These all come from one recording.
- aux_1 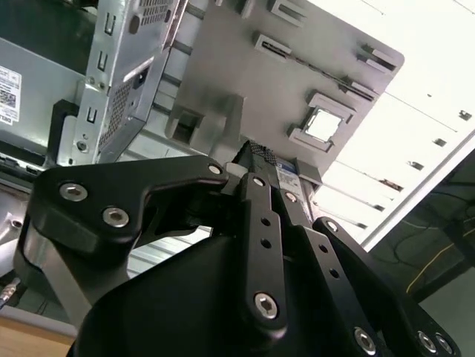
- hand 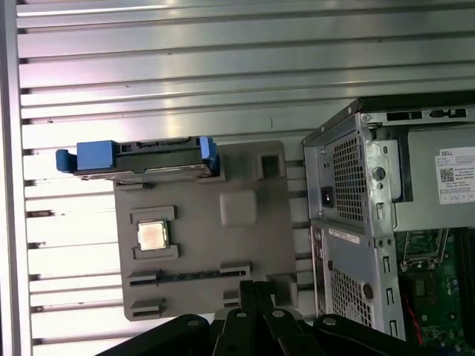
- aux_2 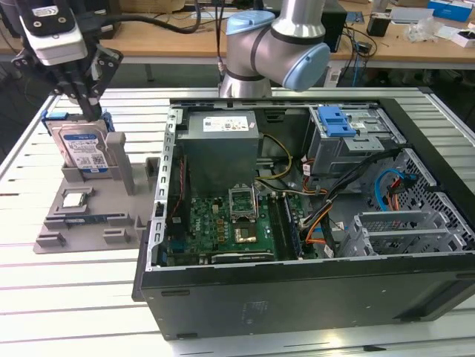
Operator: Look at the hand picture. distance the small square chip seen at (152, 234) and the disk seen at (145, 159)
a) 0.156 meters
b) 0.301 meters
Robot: a) 0.156 meters
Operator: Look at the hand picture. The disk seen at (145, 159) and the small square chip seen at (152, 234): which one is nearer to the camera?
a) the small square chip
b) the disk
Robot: b) the disk
